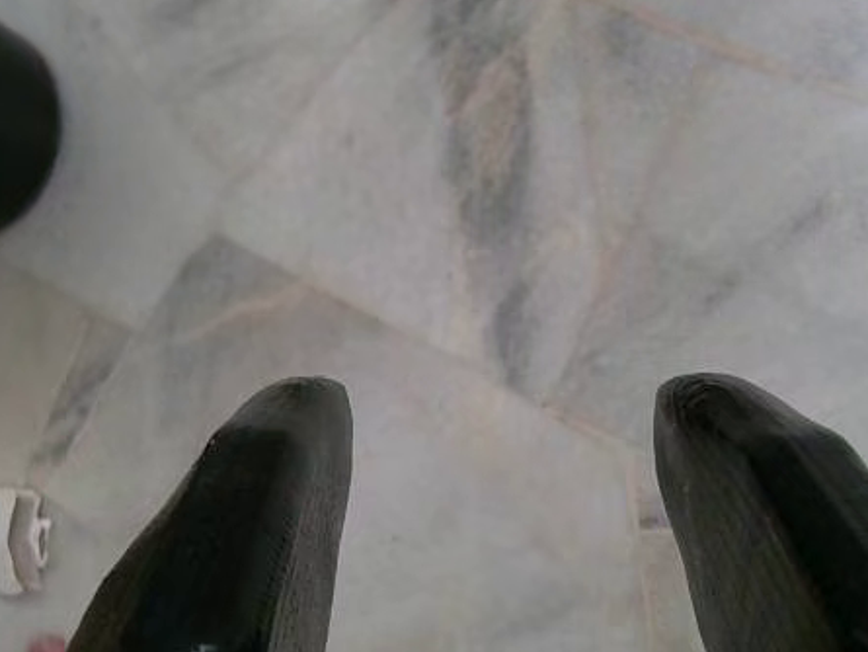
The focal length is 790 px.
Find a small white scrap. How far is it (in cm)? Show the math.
Pixel: (8, 539)
Opposite edges: (0, 596), (12, 489)
Size in the image = sqrt((12 - 0)**2 + (596 - 489)**2) = 108 px
Physical size ~ 10.9 cm
Distance from the camera = focal length * physical size / size in the image = 790 * 10.9 / 108 = 79.7 cm
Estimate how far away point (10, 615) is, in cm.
81.3
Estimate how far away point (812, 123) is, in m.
0.603
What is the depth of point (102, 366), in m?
0.788
